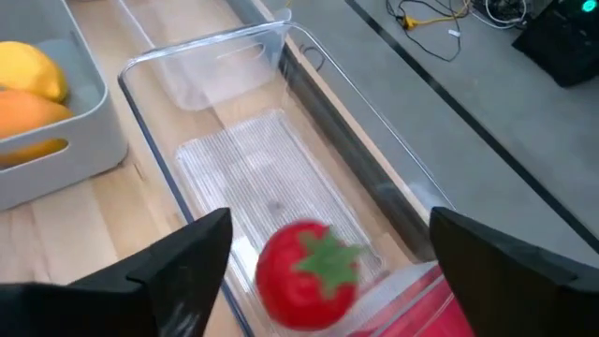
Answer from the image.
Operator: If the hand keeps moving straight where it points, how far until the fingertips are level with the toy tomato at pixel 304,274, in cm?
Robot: 6.7 cm.
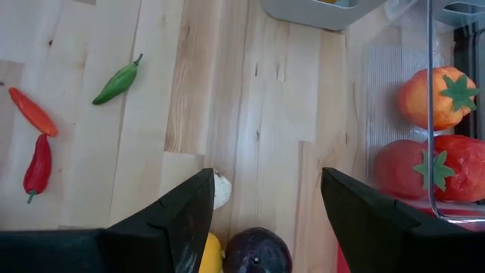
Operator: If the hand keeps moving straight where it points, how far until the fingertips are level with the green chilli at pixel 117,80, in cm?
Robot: 15.5 cm.
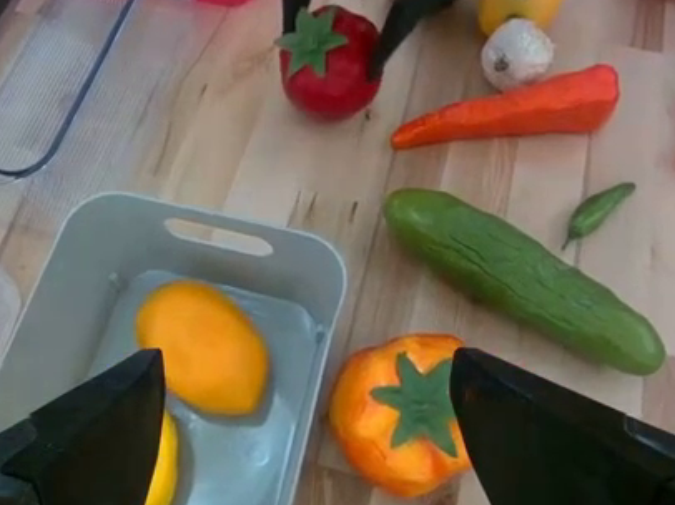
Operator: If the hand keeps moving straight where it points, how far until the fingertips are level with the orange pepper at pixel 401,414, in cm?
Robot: 11.0 cm.
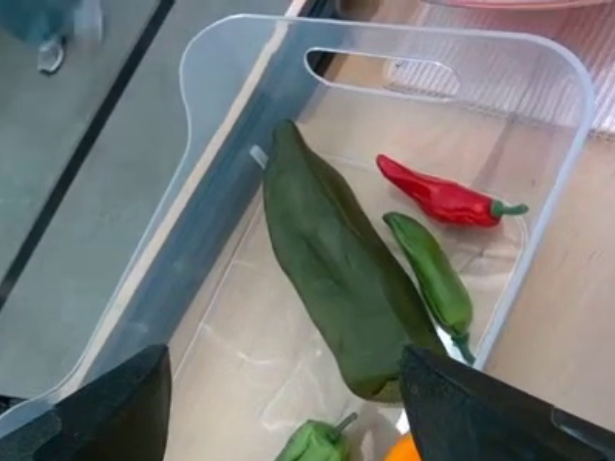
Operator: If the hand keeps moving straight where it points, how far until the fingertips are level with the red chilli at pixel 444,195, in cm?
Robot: 10.4 cm.
